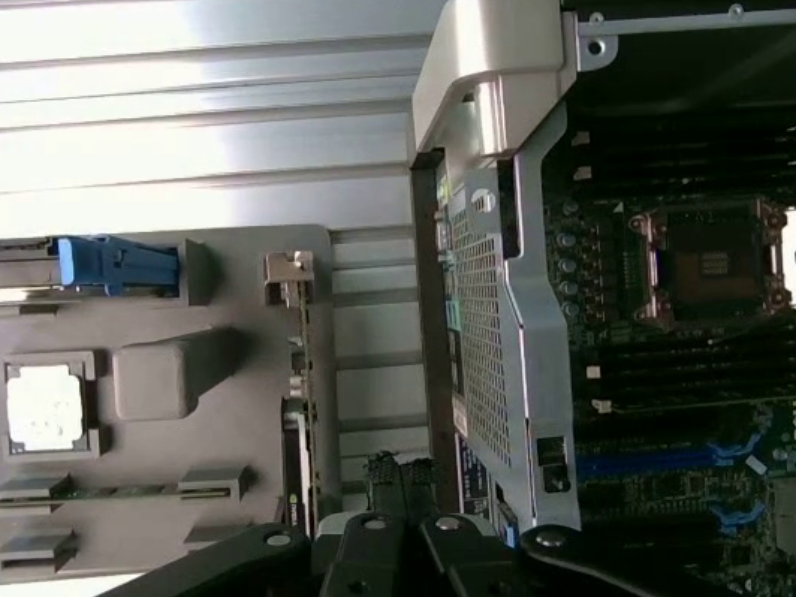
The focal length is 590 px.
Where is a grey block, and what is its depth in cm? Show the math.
Location: (163, 376)
Edge pixels: (170, 338), (185, 416)
Apparent size = √((185 − 170)² + (416 − 338)²) = 79 px
True size ≈ 3.0 cm
Distance = focal length × true size ÷ apparent size = 590 × 3.0 ÷ 79 = 22.4 cm
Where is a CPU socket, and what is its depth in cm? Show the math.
Location: (712, 267)
Edge pixels: (642, 270), (780, 259)
Apparent size = √((780 − 642)² + (270 − 259)²) = 138 px
True size ≈ 8.4 cm
Distance = focal length × true size ÷ apparent size = 590 × 8.4 ÷ 138 = 35.9 cm
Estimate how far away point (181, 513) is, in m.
0.364
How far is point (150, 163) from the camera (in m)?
0.367
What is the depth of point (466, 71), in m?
0.206
